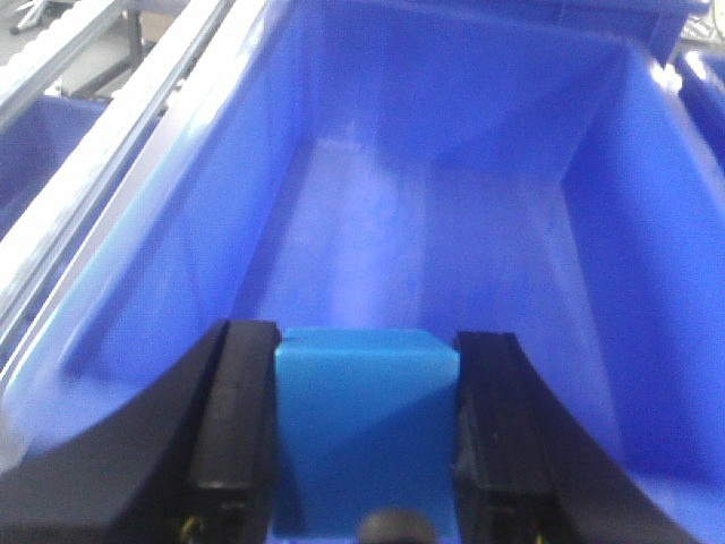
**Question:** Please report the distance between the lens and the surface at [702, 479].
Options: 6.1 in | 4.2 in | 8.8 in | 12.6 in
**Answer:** 12.6 in

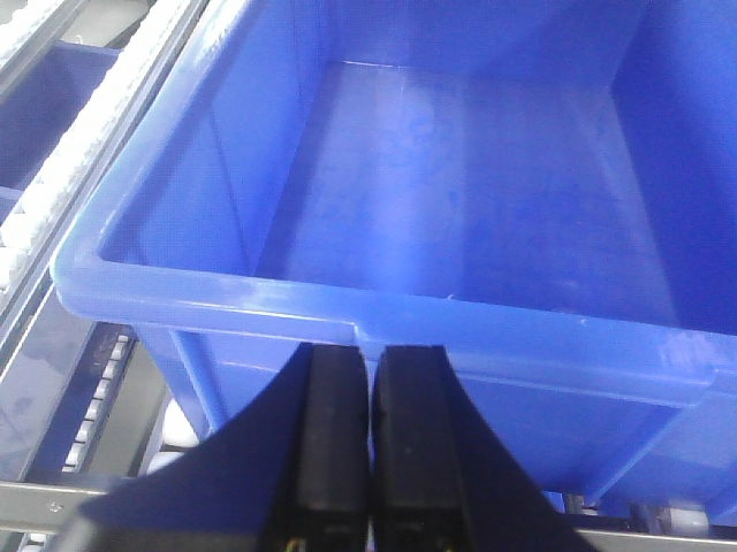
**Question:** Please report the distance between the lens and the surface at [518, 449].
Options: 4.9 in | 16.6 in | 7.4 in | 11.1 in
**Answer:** 11.1 in

